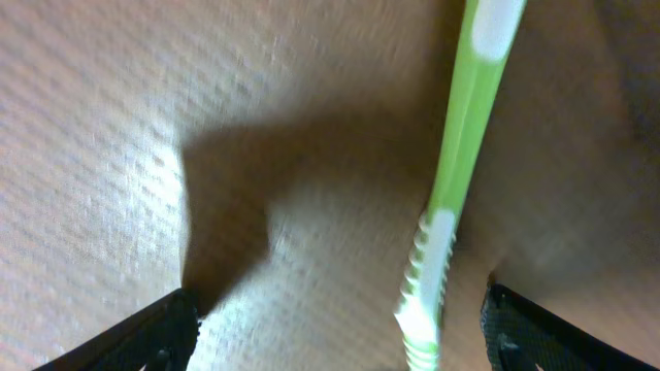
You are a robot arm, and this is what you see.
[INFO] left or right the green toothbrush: right
